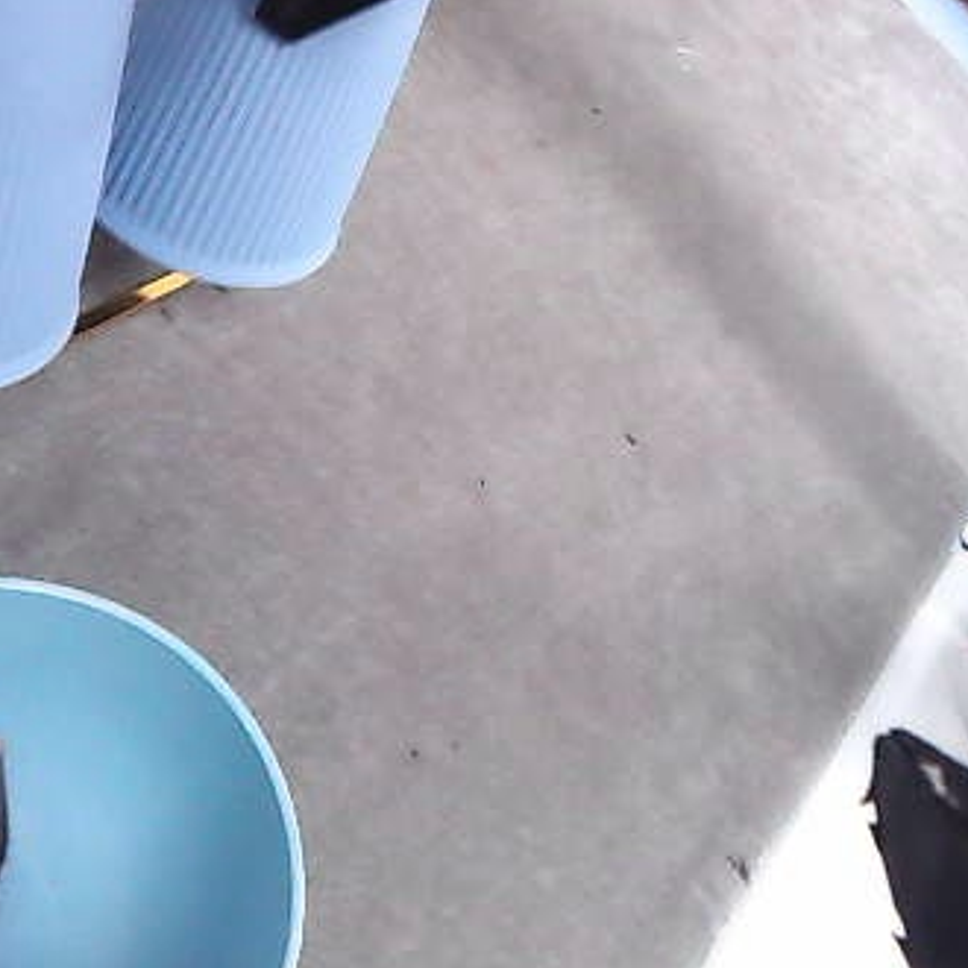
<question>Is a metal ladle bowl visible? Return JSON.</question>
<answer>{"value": false}</answer>
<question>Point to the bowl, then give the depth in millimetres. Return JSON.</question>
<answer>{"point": [259, 781], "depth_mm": 290}</answer>
